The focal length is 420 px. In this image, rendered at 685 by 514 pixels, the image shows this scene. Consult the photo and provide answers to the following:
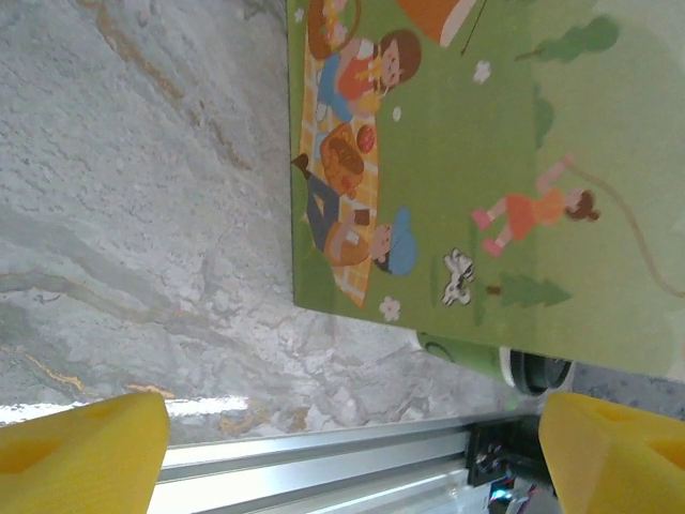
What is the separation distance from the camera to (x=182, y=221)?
0.231 m

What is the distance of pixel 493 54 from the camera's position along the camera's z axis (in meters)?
0.177

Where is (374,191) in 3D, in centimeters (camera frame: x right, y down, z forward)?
(1.5, -3.7, 23.2)

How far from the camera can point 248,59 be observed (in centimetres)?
25.2

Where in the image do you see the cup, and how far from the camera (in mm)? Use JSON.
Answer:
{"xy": [470, 351], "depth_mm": 322}

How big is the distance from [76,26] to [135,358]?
161 millimetres

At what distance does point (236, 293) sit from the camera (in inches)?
10.11

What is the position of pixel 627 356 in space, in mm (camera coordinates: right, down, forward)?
(102, 36, 152)

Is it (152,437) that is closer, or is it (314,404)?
(152,437)

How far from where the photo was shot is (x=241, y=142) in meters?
0.253

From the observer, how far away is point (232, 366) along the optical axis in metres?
0.258

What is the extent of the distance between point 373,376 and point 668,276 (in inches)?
9.67

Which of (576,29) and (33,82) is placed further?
(33,82)

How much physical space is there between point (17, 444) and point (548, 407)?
10.1 centimetres

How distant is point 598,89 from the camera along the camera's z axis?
150mm

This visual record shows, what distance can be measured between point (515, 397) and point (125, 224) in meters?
0.521

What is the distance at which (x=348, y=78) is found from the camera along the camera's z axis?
239 mm

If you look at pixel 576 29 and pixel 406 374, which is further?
pixel 406 374
